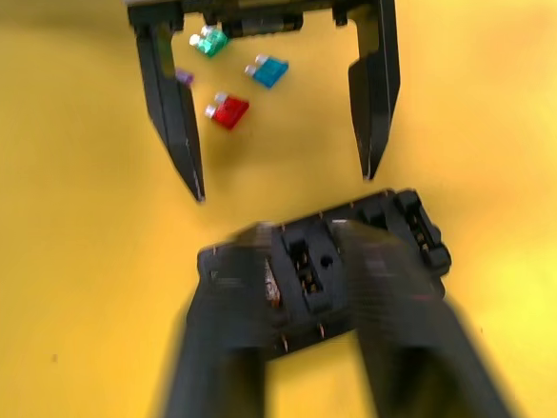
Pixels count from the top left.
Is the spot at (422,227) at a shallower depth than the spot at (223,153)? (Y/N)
Y
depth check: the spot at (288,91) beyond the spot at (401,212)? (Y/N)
Y
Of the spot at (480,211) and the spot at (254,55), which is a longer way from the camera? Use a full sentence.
Seen from the camera, of the spot at (480,211) and the spot at (254,55) the further one is the spot at (254,55).
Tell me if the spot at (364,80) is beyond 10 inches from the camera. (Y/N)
N
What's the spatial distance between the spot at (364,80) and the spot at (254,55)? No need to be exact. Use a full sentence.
The segment joining the spot at (364,80) and the spot at (254,55) has a length of 3 inches.
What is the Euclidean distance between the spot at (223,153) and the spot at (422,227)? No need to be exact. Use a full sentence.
A straight line from the spot at (223,153) to the spot at (422,227) would be 4 inches long.
